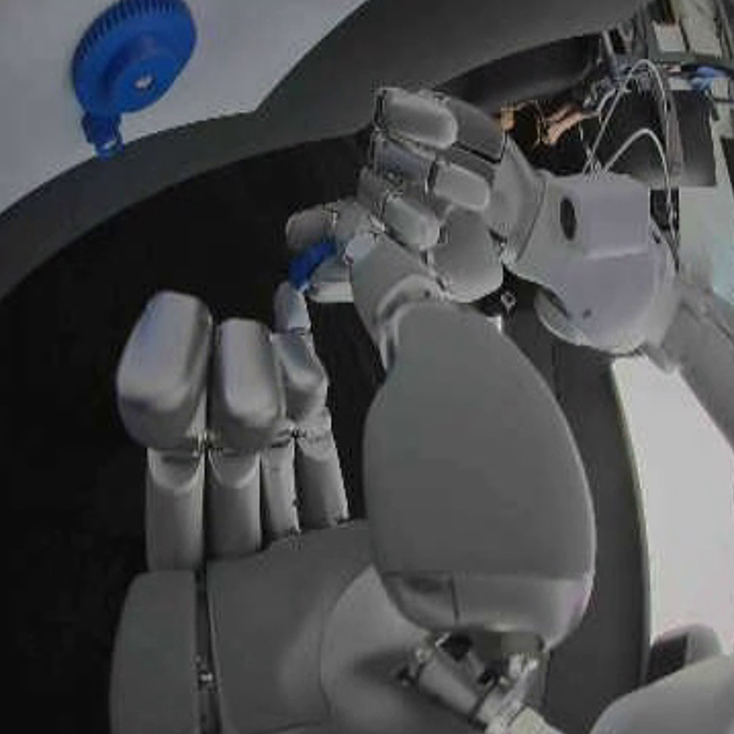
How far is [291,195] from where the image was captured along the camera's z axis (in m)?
0.768

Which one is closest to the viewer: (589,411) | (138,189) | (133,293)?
(138,189)

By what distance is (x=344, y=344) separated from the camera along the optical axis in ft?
3.284

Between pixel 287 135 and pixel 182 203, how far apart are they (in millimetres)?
337

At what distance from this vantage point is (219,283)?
0.586 metres

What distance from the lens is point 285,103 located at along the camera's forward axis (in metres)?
0.232

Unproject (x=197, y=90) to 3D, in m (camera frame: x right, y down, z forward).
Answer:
(-0.110, -0.149, 0.126)

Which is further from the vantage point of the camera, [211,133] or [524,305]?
[524,305]

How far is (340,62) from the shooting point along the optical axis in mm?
206

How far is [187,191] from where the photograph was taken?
1.618ft

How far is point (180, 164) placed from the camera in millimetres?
211

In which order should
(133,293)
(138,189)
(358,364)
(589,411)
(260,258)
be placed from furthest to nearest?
1. (589,411)
2. (358,364)
3. (260,258)
4. (133,293)
5. (138,189)

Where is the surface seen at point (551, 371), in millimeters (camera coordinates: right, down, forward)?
(1570, 30, 2071)

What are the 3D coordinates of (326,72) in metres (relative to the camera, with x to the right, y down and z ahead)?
(-0.036, -0.235, 0.212)

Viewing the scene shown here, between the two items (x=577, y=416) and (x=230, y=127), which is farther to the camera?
(x=577, y=416)

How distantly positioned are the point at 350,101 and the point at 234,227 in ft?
1.393

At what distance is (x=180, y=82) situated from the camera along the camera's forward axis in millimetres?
108

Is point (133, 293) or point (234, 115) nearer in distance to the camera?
point (234, 115)

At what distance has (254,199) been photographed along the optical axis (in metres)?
0.656

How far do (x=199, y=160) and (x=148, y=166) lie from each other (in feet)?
0.242

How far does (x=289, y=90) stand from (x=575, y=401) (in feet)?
7.824

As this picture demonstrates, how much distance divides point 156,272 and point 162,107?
0.457m

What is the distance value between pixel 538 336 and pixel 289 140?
8.577 ft
